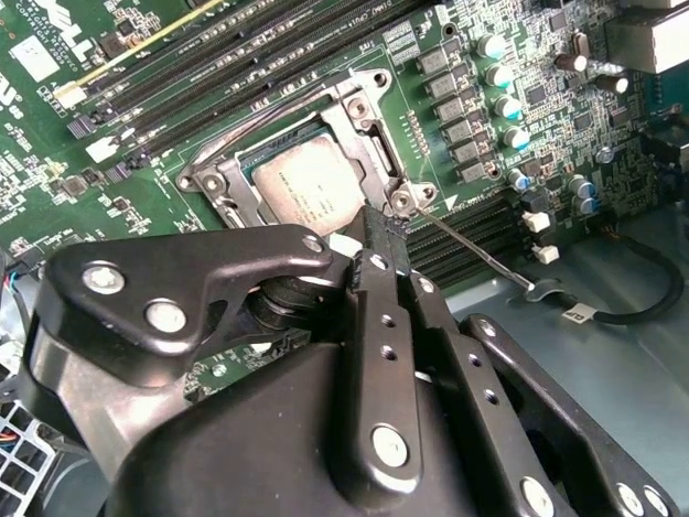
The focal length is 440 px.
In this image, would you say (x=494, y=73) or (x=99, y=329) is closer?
(x=99, y=329)

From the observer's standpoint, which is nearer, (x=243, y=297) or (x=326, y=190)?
(x=243, y=297)

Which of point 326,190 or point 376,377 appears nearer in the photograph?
point 376,377

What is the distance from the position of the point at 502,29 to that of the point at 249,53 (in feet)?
0.328

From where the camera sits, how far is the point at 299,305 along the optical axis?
4.38 inches

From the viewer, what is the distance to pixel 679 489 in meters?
0.134

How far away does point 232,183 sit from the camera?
0.187 meters

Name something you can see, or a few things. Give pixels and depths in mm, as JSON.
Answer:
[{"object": "cpu cover", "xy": [362, 118], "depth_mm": 179}, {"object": "locking lever", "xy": [465, 240], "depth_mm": 216}]

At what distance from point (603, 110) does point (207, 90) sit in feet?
0.559

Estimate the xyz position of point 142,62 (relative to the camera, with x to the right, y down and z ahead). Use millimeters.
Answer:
(-77, -75, 165)

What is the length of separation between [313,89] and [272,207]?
0.053m

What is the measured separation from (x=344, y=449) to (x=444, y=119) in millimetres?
152

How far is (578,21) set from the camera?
172 mm

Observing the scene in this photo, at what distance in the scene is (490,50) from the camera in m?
0.169

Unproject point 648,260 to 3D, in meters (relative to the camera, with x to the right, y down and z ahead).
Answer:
(0.138, 0.001, 0.196)

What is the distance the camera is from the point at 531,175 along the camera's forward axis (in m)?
0.204

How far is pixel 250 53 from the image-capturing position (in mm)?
167

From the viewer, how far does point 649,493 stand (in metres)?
0.083
